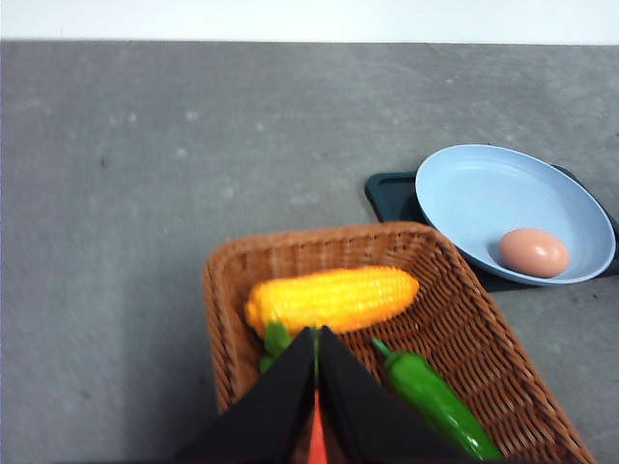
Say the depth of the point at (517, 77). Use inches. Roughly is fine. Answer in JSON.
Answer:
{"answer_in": 30}
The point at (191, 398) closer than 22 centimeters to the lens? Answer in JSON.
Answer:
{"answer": false}
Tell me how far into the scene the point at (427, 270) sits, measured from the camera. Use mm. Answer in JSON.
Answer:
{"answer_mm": 362}
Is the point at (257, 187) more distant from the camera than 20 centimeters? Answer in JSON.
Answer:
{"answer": true}
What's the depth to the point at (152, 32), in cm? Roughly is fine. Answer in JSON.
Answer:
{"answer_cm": 65}
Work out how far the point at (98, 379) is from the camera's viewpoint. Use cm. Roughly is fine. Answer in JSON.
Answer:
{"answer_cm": 31}
